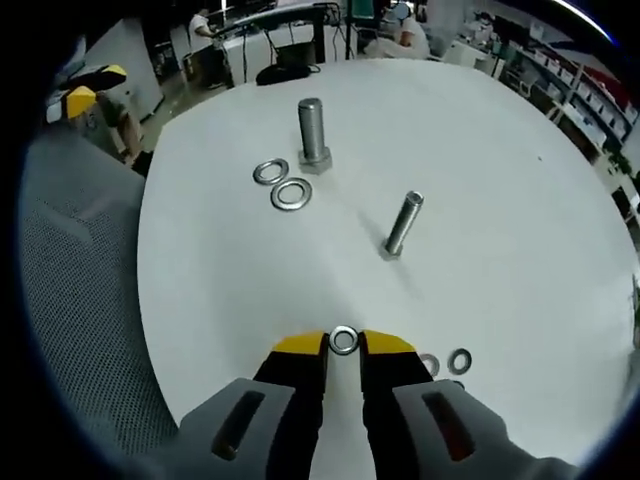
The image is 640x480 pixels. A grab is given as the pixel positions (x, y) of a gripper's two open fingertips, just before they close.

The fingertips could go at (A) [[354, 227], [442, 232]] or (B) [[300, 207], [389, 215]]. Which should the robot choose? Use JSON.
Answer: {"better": "A", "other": "finger_hits_object"}

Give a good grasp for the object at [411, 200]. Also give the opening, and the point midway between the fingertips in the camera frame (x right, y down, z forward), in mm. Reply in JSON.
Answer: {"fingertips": [[362, 211], [439, 246]], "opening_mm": 53, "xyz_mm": [41, -6, 125]}

